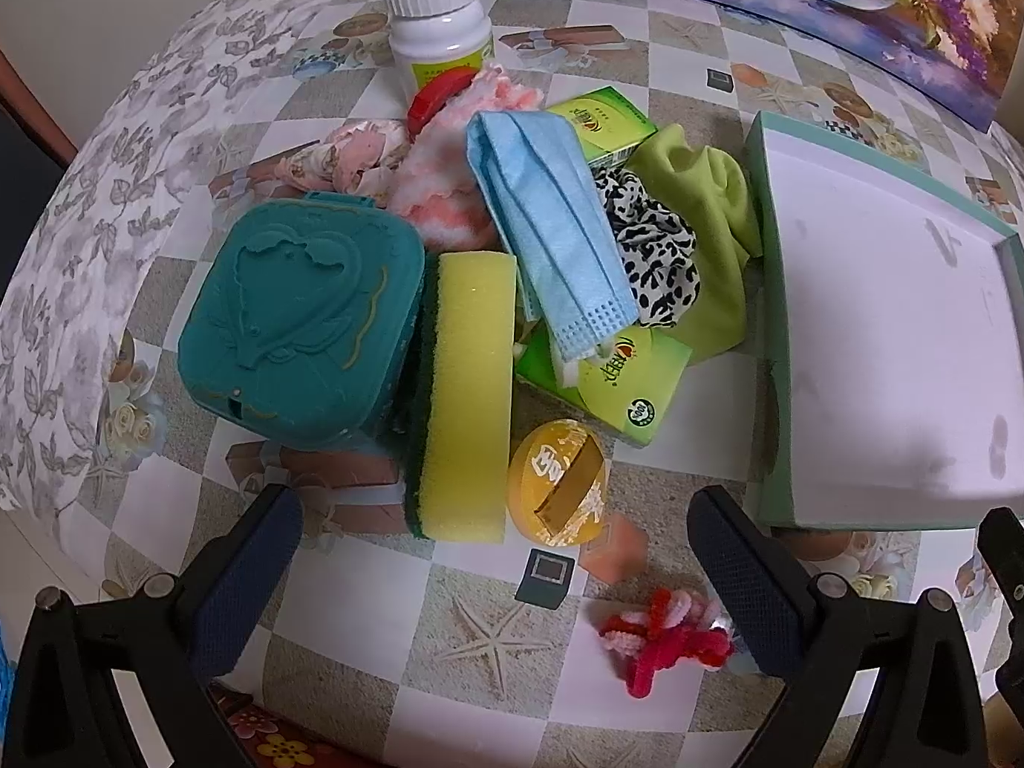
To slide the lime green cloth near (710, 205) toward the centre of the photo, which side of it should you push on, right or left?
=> right
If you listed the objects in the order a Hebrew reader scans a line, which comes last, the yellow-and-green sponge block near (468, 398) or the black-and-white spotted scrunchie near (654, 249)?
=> the yellow-and-green sponge block
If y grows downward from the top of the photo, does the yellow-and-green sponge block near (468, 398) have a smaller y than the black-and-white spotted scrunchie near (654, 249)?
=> no
